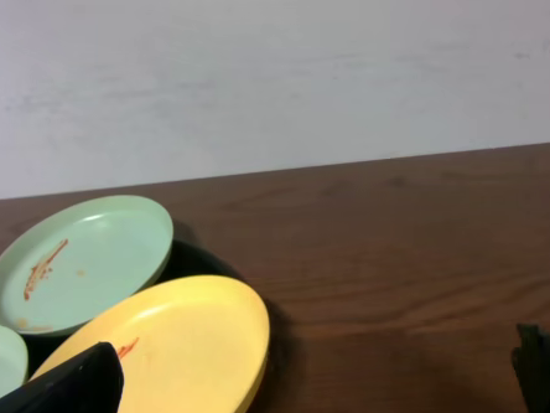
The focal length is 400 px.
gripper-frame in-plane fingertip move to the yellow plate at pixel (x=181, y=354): Left: 9.7 centimetres, down: 14.7 centimetres.
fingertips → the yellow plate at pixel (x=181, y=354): 24.0 centimetres.
